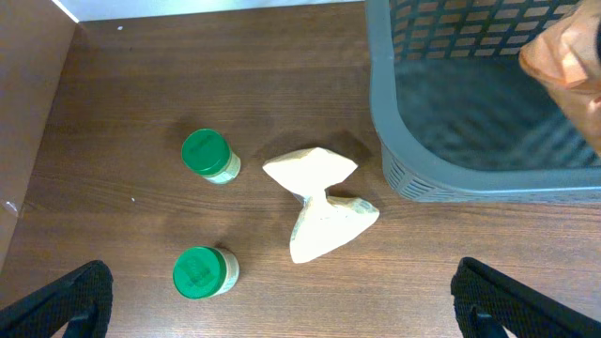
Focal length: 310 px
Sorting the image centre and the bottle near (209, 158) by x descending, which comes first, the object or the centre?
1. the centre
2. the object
1

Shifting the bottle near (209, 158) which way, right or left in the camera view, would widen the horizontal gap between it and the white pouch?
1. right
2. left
2

